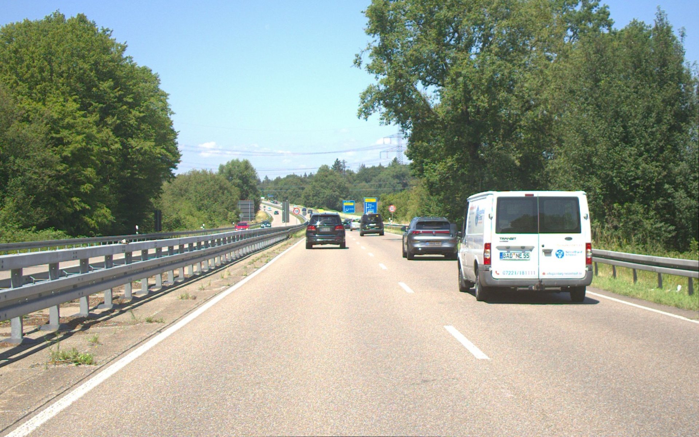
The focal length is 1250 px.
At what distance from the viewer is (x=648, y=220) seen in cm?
4246

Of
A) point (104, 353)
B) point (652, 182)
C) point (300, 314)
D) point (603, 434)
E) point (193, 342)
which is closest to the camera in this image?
point (603, 434)

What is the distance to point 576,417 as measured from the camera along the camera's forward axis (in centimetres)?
970

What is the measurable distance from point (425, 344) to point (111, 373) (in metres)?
4.47

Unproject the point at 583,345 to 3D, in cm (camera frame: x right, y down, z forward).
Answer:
(293, 161, 1546)

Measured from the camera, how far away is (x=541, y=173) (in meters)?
76.4

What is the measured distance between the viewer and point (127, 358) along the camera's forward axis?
13684mm

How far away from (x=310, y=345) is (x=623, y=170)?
30754mm

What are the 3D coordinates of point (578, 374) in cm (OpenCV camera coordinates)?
(231, 159, 1244)

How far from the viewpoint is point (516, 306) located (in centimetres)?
2249

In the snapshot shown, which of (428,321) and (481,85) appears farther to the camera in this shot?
(481,85)

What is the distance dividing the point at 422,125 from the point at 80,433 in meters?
69.8

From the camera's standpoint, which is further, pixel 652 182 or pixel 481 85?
pixel 481 85

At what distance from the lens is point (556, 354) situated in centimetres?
1420

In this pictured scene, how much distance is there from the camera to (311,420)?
9582mm

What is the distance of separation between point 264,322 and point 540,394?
828 centimetres

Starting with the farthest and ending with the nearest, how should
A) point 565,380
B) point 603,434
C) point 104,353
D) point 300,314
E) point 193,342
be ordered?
point 300,314
point 193,342
point 104,353
point 565,380
point 603,434

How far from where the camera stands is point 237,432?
29.5 feet

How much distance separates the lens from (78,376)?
475 inches

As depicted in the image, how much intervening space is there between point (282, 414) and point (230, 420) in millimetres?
493

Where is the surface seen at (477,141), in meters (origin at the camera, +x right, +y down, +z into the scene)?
(7.76, -4.30, 74.20)

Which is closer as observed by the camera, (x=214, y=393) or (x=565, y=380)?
(x=214, y=393)

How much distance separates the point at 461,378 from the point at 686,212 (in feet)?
113
